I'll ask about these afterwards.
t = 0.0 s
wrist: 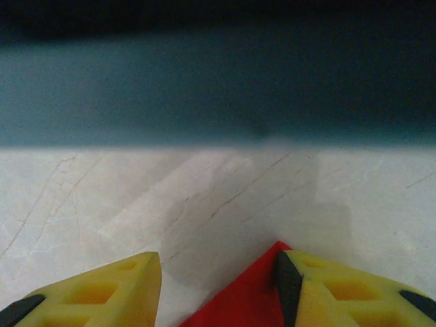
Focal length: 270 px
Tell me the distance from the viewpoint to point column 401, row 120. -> 8.6cm
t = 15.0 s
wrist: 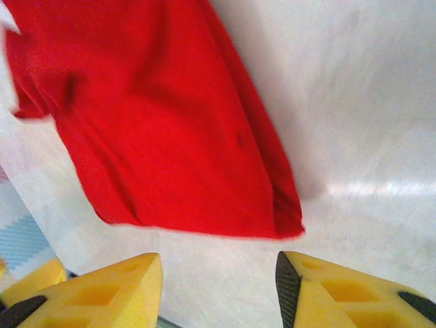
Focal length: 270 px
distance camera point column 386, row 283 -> 6.7cm
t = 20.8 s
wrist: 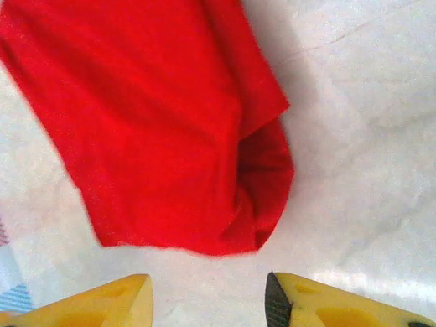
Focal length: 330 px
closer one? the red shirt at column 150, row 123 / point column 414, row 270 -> point column 414, row 270
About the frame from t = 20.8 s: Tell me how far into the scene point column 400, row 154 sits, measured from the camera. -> 13.2cm
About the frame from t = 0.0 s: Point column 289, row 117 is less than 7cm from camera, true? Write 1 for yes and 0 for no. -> 0
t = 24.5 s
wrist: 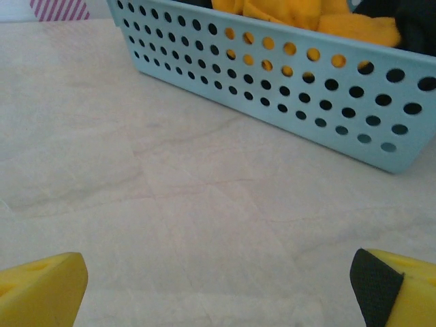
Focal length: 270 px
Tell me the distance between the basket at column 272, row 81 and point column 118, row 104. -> 14.9cm
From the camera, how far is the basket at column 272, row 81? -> 19.1cm
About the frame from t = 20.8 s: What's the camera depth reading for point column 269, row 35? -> 15.2cm
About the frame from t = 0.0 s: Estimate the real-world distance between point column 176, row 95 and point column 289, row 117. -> 4.2cm
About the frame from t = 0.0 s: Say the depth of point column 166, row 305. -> 10.9cm
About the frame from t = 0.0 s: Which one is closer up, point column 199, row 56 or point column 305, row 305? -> point column 305, row 305
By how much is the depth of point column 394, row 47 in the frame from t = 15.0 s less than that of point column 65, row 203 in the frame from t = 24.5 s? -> 8.3cm
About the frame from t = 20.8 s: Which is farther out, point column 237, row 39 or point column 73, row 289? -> point column 73, row 289
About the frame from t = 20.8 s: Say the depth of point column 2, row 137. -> 43.2cm
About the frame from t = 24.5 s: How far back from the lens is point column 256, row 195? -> 17.8cm
